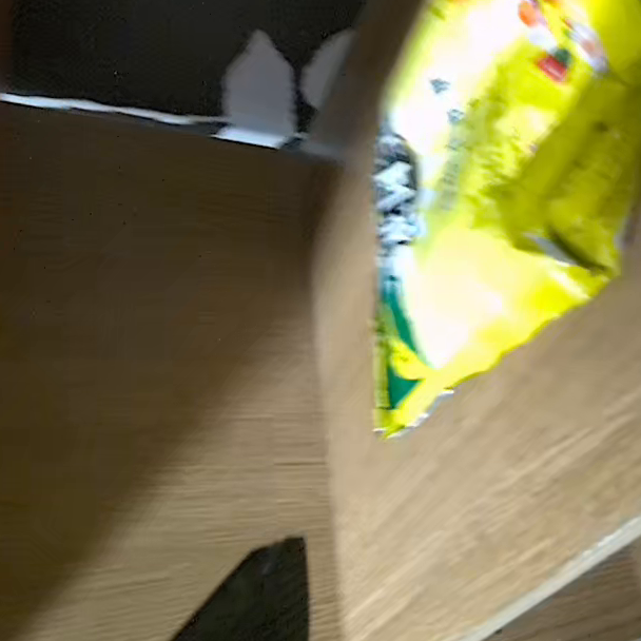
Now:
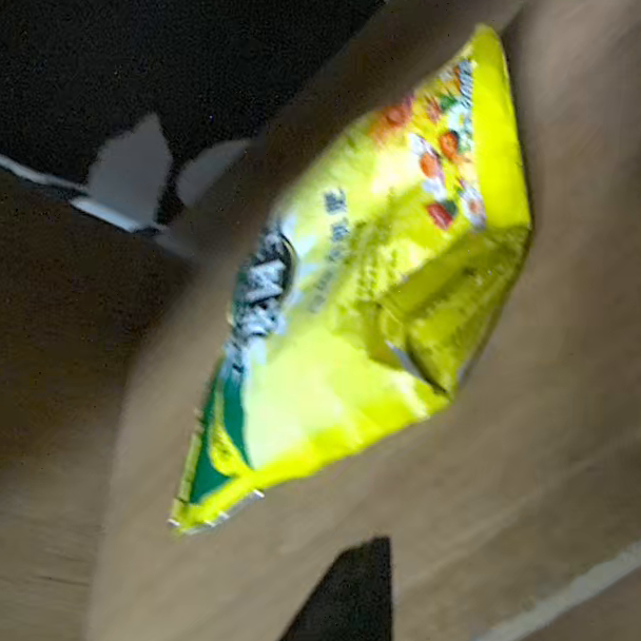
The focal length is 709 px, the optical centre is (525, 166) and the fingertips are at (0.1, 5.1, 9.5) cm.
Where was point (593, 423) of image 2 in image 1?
out of view
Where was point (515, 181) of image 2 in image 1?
[630, 2]
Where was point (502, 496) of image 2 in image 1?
out of view
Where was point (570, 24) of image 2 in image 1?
out of view
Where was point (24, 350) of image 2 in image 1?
[213, 278]
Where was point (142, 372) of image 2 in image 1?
[321, 273]
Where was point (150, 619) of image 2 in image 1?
[377, 488]
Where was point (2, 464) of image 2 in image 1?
[226, 378]
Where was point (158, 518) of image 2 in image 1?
[364, 410]
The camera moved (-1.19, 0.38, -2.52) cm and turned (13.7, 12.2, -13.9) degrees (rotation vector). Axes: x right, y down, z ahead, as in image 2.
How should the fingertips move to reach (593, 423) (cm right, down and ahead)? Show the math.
Match in image 1: out of view, so can't triangulate
Depth by eye ≈ 16.2 cm
Right of the camera ≈ 1.5 cm
Down from the camera ≈ 5.5 cm
Offset = (right, down, depth) - fingertips = (1.5, 5.5, 16.2) - (0.1, 5.1, 9.5) = (1.4, 0.4, 6.7) cm
If I closed now, would that point be between the fingertips? no
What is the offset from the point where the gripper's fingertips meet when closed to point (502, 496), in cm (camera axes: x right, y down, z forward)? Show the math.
Match in image 1: out of view, so can't triangulate
Depth by eye ≈ 17.0 cm
Right of the camera ≈ -0.6 cm
Down from the camera ≈ 7.4 cm
Offset = (right, down, depth) - fingertips = (-0.6, 7.4, 17.0) - (0.1, 5.1, 9.5) = (-0.7, 2.3, 7.5) cm
If I closed now, would that point be between the fingertips? no
